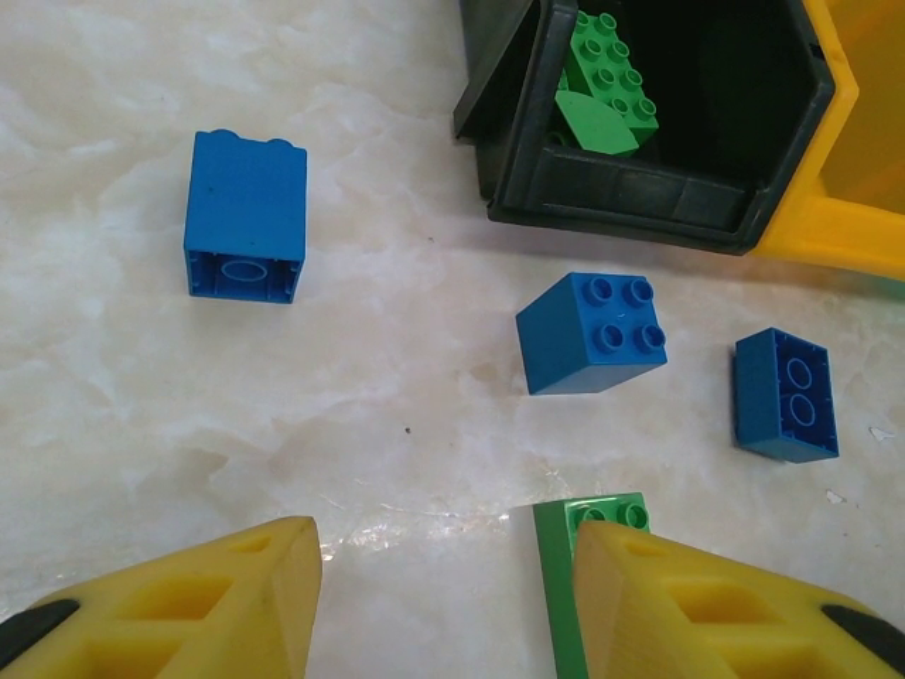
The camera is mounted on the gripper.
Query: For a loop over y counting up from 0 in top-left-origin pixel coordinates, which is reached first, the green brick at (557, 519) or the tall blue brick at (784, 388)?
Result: the tall blue brick
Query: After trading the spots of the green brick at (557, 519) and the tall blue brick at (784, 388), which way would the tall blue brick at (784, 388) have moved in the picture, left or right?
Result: left
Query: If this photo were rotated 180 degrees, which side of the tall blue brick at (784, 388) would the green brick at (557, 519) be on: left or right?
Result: right
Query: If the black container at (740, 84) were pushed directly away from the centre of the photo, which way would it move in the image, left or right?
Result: right
